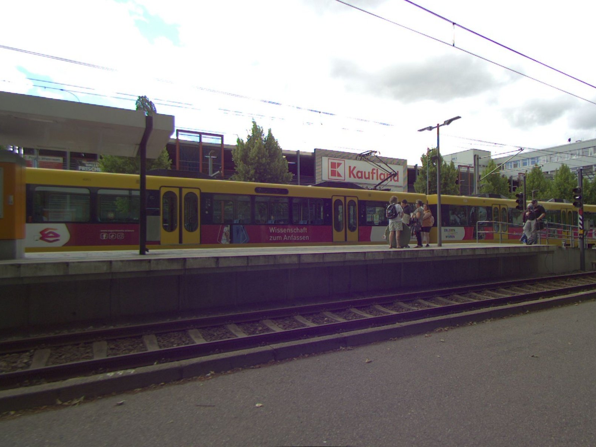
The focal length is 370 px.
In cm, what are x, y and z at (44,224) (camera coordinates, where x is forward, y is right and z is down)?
(1202, -800, 2)

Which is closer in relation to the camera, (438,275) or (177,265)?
(177,265)

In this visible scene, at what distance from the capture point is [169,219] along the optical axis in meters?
16.0

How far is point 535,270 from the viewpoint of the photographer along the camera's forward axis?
13.4m

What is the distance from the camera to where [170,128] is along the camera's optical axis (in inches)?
289

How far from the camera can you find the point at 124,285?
6971mm

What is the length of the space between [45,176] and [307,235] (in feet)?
31.3

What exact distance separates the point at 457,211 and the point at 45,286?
22.5m

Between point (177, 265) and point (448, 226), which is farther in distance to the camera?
point (448, 226)

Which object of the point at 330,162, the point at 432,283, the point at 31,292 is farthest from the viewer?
the point at 330,162

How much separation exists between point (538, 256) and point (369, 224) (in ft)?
23.3

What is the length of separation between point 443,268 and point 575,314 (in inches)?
198

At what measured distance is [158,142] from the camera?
27.6ft

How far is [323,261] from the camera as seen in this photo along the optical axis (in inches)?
327

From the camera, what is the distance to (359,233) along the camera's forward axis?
17.3 m

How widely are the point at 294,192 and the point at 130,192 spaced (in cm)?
671

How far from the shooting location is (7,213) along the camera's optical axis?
6.98m

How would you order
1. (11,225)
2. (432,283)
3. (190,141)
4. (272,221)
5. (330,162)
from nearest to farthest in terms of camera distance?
(11,225) < (432,283) < (272,221) < (190,141) < (330,162)

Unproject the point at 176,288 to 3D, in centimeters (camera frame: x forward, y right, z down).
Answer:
(743, -241, 125)

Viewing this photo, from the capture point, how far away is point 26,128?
7353mm

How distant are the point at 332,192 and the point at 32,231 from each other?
11064 mm

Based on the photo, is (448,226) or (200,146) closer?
(448,226)

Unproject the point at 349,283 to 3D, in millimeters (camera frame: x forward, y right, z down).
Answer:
(9443, 1356, 1492)
